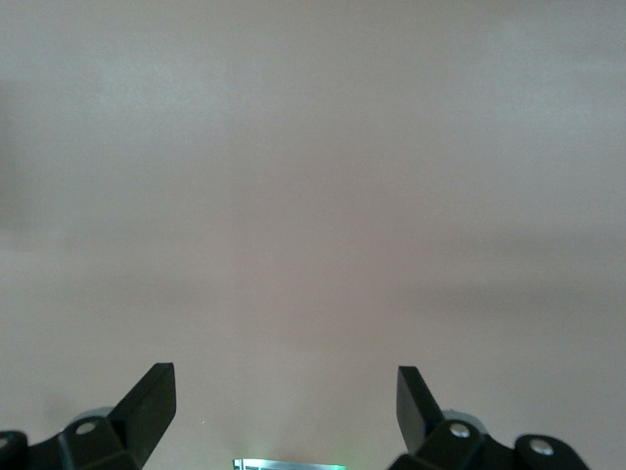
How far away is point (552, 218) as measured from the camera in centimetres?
52.1

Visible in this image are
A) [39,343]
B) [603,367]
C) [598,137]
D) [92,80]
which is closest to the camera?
[598,137]

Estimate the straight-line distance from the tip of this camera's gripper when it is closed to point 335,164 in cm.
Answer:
40.0

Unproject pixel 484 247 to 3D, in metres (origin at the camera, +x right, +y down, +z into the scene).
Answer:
(0.241, 0.015, 0.538)

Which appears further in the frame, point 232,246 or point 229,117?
point 232,246

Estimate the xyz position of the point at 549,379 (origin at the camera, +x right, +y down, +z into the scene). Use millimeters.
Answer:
(358, 219, 575)

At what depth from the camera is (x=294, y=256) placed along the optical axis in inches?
22.18

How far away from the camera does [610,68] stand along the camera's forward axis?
1.553 ft

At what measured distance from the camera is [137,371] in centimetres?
63.1

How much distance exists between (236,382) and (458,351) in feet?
1.17

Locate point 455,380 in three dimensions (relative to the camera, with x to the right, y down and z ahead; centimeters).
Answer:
(21.8, 22.5, 58.8)

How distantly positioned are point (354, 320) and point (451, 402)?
0.681ft

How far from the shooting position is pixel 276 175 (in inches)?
21.18

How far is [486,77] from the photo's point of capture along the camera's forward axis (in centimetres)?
48.7

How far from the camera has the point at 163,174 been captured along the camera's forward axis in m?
0.55

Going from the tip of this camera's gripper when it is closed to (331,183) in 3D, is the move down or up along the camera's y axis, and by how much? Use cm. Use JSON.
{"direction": "up", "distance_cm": 13.4}

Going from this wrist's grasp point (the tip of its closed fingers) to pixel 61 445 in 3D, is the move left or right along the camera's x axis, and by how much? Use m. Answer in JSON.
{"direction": "left", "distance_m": 0.057}

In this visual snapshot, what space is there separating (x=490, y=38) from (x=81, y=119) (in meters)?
0.57

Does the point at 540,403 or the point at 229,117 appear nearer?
the point at 229,117

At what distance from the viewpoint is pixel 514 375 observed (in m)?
0.58

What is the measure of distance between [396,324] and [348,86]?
0.35 metres

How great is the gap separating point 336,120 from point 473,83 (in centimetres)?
18.4

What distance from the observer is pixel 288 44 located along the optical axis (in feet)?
1.63

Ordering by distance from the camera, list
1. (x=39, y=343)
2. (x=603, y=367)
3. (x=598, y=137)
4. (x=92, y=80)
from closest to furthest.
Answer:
(x=598, y=137), (x=92, y=80), (x=603, y=367), (x=39, y=343)

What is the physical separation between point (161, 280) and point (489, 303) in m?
0.50

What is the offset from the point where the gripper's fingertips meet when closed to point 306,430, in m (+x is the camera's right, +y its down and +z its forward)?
(-0.004, 0.265, 0.467)
